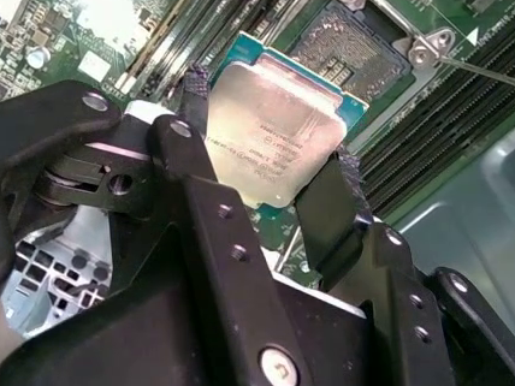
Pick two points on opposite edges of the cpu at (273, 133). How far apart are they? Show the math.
Actual size ≈ 4.2 cm
Opposite edges: (208, 94), (324, 164)
Apparent size = √((324 − 208)² + (164 − 94)²) = 135 px
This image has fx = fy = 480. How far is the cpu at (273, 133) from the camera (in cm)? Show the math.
Depth = focal length × actual size / apparent size = 480 × 4.2 / 135 = 14.9 cm
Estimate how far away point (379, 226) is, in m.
0.125
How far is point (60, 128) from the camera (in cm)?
9.1
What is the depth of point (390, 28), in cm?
21.7
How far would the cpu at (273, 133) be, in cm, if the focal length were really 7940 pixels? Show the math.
Depth = focal length × actual size / apparent size = 7940 × 4.2 / 135 = 247.0 cm
